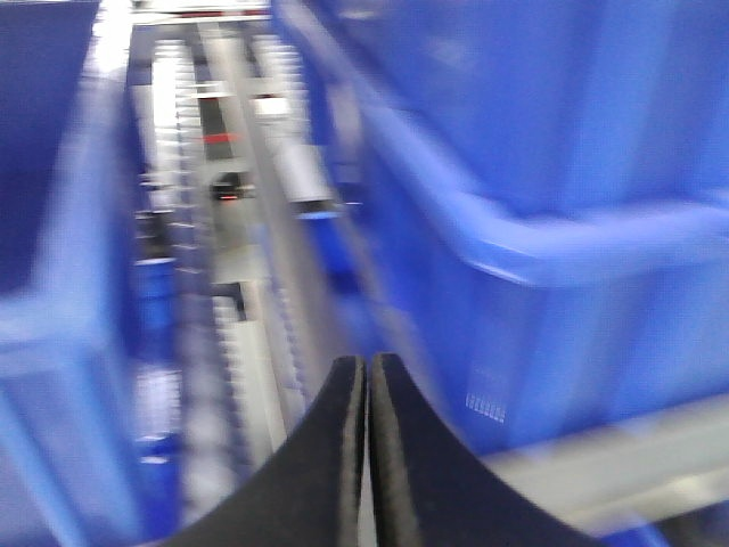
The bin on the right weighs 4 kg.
1. Estimate the distance that separates the blue crate near 537,217 and point 545,43. Tell me briefly.
Looks like 0.083 m.
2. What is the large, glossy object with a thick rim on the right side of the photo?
A blue plastic bin
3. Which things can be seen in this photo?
Blue plastic bins, pale rails or strips between them, and dark gripper fingers are in view.
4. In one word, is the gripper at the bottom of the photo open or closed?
Closed
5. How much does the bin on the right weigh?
The bin on the right weighs 4 kg.
